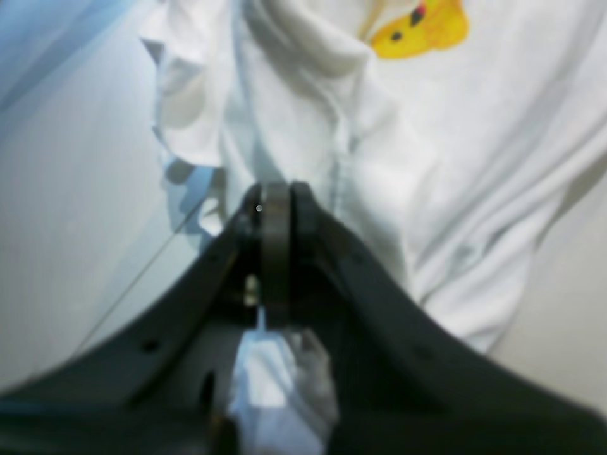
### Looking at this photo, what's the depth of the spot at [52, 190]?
28.7 centimetres.

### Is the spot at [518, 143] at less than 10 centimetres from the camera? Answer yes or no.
No.

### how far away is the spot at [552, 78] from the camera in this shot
14.7 centimetres.

